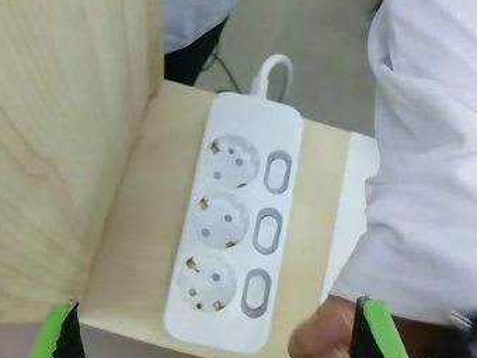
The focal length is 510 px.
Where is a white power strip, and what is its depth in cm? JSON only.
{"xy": [223, 289], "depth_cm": 32.0}
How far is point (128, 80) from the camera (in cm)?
29.2
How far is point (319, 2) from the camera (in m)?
1.582
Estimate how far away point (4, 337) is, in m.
0.382
